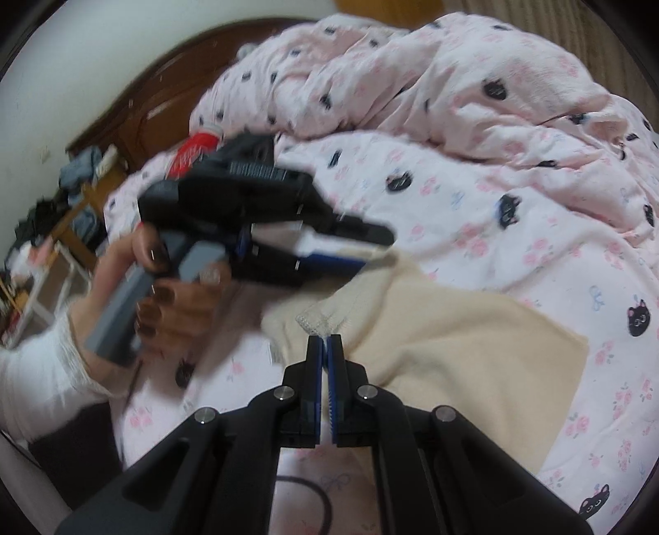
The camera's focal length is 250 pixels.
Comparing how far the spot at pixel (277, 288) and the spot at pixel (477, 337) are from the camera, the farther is the spot at pixel (277, 288).
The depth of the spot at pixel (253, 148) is 18.0 cm.
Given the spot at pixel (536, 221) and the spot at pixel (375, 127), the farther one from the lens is the spot at pixel (375, 127).
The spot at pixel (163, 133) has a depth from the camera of 96.3 cm.
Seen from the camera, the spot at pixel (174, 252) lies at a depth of 14.8 cm.
